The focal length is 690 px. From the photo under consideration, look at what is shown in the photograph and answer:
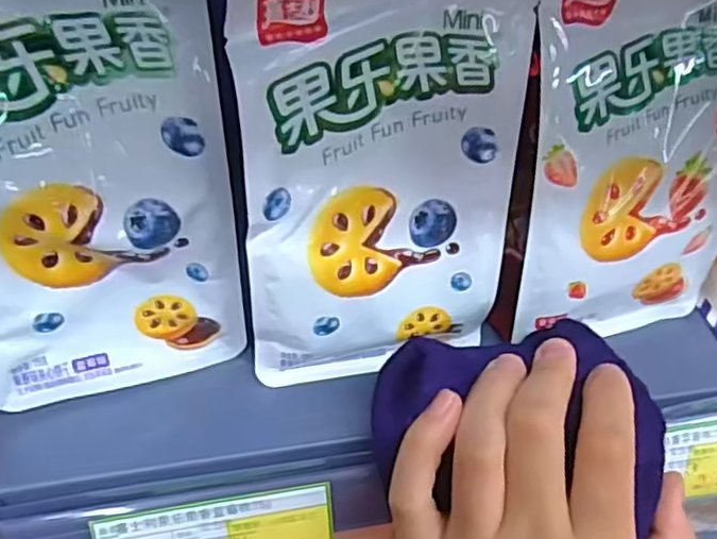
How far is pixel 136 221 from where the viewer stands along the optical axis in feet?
0.769

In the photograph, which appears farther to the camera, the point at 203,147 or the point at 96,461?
the point at 96,461

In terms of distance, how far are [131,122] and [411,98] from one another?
0.087 metres

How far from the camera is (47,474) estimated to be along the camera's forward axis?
252 millimetres

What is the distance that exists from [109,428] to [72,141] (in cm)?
11.0

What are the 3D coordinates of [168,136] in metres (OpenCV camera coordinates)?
(-0.058, -0.040, 0.224)

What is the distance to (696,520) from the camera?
498mm

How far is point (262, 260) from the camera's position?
0.234m

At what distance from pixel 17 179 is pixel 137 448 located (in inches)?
4.34

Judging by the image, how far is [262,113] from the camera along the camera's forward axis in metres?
0.208

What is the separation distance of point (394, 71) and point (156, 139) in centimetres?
7.7

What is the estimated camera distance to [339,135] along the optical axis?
228mm

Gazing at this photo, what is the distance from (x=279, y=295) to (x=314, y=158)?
0.049 meters

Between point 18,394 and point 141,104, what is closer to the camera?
point 141,104

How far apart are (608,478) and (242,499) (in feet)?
0.419

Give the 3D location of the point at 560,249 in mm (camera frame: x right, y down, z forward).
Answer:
(76, -7, 262)

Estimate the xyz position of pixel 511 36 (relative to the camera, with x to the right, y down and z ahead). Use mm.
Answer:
(47, -70, 223)

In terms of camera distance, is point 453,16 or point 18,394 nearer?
point 453,16

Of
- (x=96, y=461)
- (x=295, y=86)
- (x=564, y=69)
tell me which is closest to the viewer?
(x=295, y=86)

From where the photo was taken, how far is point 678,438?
0.907ft

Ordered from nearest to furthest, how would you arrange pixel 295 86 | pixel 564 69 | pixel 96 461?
1. pixel 295 86
2. pixel 564 69
3. pixel 96 461

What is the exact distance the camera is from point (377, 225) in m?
0.246

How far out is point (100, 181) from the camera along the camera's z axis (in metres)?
0.228
